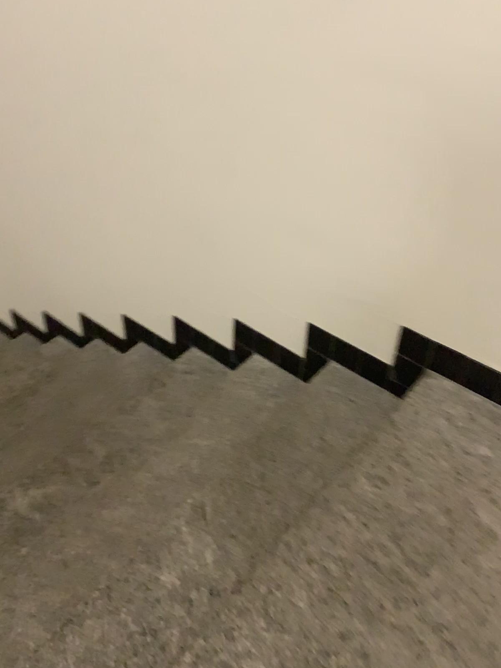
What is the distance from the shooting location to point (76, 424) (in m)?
2.36

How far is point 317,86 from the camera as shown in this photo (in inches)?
62.5

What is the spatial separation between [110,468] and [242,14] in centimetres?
132

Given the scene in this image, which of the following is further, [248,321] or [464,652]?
[248,321]

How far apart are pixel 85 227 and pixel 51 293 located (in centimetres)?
58

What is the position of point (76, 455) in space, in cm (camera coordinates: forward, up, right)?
(216, -39, -56)

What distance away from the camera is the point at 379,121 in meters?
1.53

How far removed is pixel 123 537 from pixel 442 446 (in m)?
0.82

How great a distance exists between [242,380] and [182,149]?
30.5 inches

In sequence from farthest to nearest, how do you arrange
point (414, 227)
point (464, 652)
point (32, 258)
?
point (32, 258) → point (414, 227) → point (464, 652)

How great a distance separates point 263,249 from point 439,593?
3.52ft

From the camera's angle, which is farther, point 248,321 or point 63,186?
point 63,186

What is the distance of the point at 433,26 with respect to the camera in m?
1.33

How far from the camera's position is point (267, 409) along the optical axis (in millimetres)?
2058

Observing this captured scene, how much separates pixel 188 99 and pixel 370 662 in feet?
4.84

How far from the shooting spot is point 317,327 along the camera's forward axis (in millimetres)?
2035

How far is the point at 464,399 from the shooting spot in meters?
1.75

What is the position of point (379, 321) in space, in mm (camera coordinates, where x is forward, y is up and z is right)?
(1862, 36, 363)

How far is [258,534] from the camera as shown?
5.18 ft

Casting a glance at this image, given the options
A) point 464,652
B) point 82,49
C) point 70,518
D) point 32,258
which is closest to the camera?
point 464,652

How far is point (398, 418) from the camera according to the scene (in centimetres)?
171

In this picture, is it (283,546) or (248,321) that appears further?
(248,321)

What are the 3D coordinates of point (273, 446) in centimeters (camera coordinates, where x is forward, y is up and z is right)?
(183, -31, 6)
